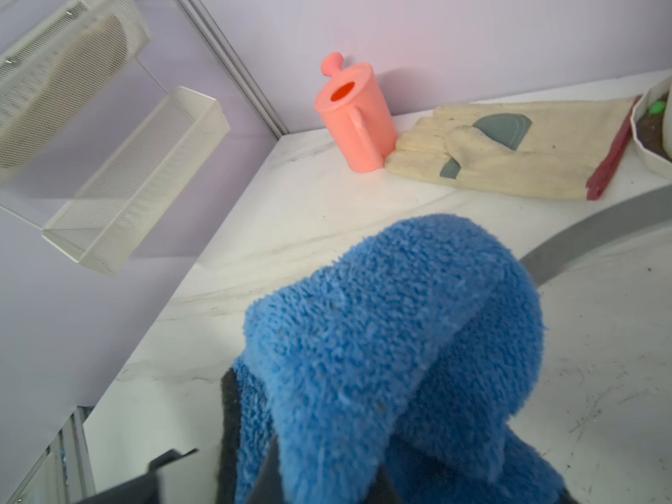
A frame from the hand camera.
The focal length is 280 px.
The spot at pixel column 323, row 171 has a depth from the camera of 53.7 centimetres.
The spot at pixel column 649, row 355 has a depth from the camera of 20.8 centimetres.
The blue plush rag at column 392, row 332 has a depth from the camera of 6.4 centimetres.
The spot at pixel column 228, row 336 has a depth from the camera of 42.5 centimetres.
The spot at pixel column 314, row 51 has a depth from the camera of 52.2 centimetres.
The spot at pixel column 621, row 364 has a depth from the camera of 21.1 centimetres.
